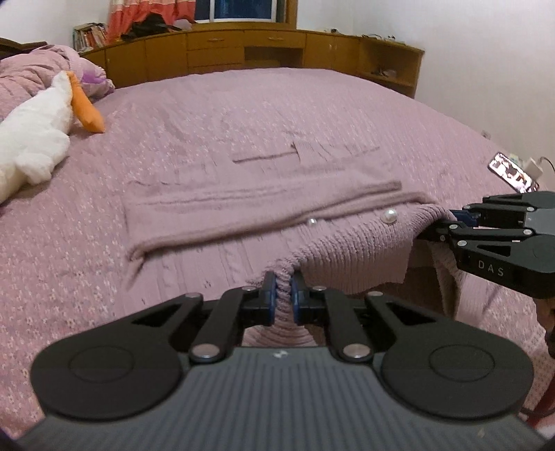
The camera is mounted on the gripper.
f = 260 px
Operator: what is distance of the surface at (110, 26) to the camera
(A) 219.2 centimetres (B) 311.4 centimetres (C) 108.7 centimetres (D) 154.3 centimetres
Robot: D
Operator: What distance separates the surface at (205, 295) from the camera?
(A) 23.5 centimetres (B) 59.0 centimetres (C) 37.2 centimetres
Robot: A
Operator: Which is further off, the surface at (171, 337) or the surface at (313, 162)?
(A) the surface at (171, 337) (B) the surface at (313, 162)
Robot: B
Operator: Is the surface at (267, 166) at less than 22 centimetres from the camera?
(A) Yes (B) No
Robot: B
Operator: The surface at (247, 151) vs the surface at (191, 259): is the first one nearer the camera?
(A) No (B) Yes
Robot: A
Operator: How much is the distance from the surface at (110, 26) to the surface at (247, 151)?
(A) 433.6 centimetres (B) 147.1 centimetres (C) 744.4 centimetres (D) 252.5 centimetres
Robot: D
